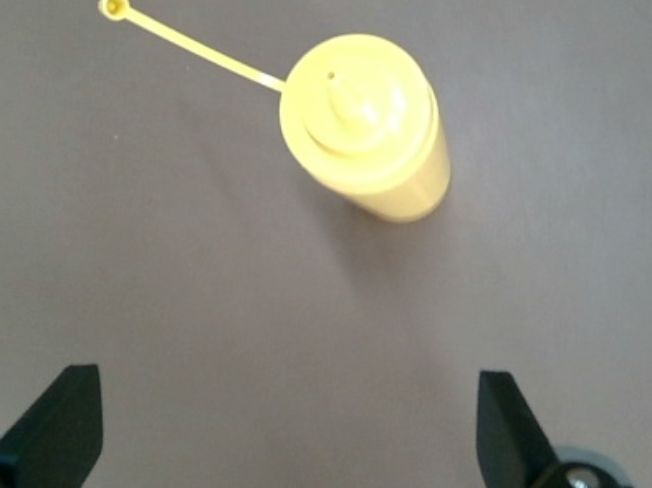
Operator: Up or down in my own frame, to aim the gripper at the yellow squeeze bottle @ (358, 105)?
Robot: up
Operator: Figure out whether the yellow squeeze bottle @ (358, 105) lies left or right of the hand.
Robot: right
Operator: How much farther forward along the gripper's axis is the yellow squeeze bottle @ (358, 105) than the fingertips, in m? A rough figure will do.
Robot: around 0.08 m
